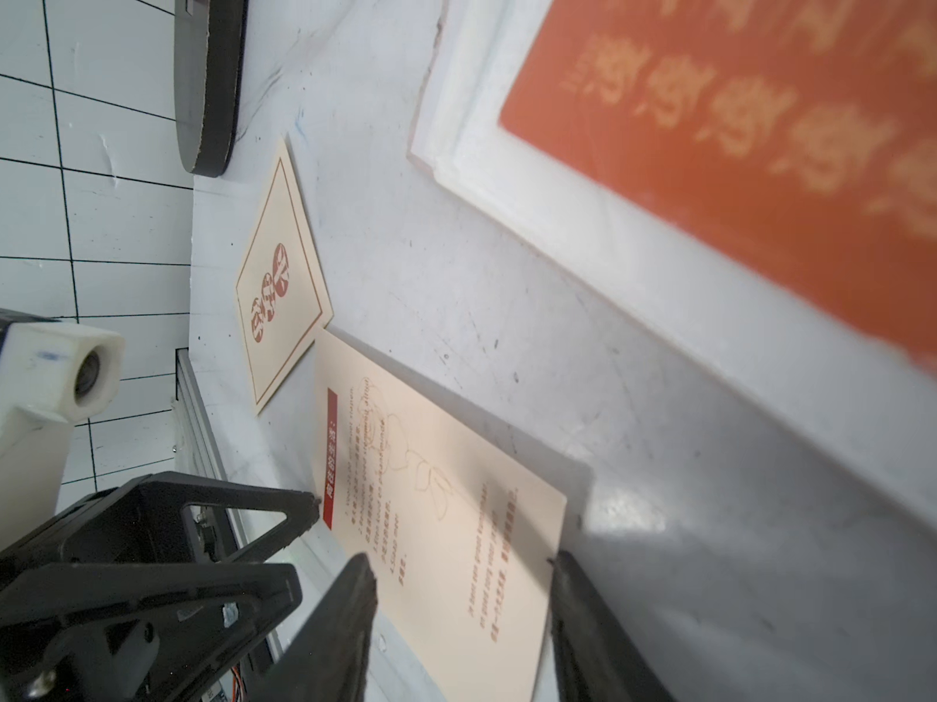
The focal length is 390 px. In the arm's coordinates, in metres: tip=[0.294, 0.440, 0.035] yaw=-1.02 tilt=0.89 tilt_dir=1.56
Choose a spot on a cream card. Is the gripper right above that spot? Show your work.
Cream card: pixel (451, 515)
Where the gripper would land: (508, 549)
Error right in the image ≈ -0.024 m
Error up in the image ≈ 0.002 m
Image right, in the arm's axes = (cos(yaw), sin(yaw)) = (cos(-1.02), sin(-1.02)) = (0.523, -0.852)
Image up, in the arm's axes = (-sin(yaw), cos(yaw)) = (0.852, 0.523)
Move = error right × image right + error up × image up = -0.024 × (0.523, -0.852) + 0.002 × (0.852, 0.523) = (-0.011, 0.021) m
New position = tip + move = (0.294, 0.440) + (-0.011, 0.021) = (0.283, 0.461) m
Length of the move = √((-0.011)² + 0.021²) = 0.024 m
Lined up (within 0.02 m)? 0.024 ≥ 0.02, so no
